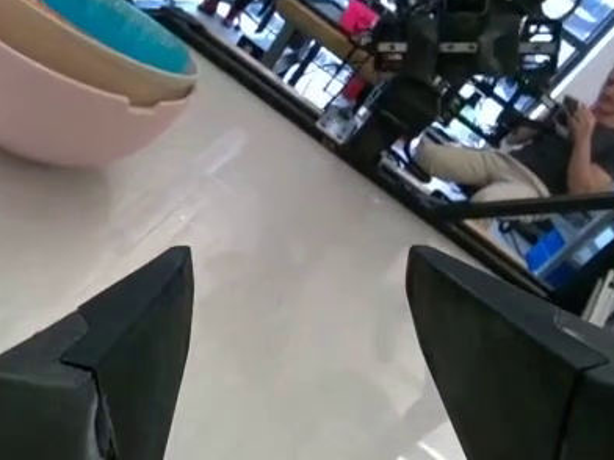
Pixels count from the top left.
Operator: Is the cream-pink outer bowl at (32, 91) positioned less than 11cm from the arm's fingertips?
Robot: No.
